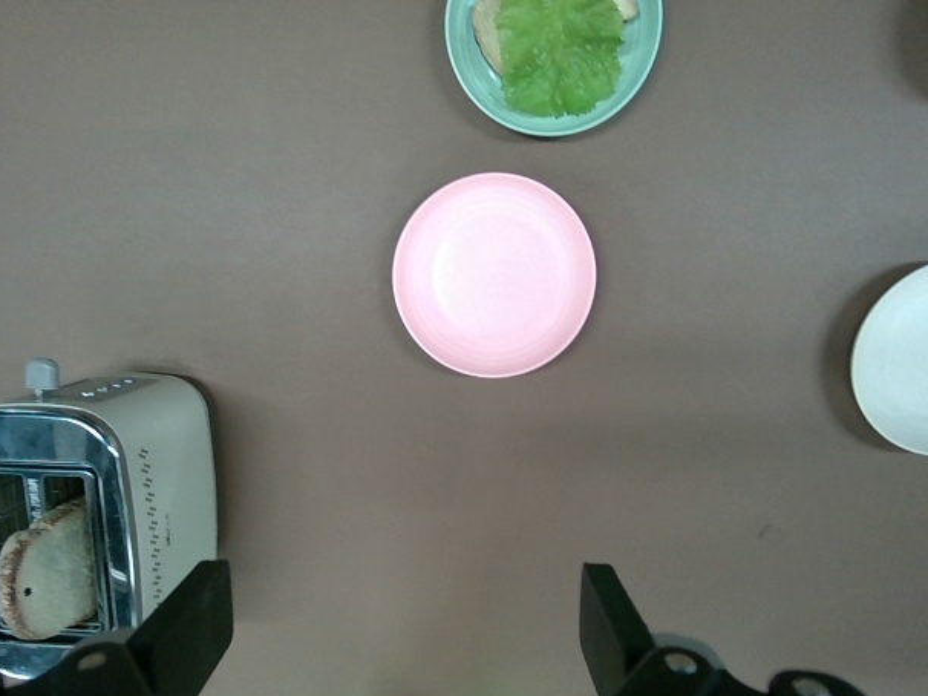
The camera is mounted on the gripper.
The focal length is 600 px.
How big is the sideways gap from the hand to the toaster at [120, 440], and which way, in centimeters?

26 centimeters left, more or less.

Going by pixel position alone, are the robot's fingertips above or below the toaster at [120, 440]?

In the photo, the robot's fingertips are below the toaster at [120, 440].

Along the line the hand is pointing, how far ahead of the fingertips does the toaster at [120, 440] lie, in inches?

Around 13 inches forward.

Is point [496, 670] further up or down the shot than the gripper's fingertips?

In the shot, point [496, 670] appears further down.

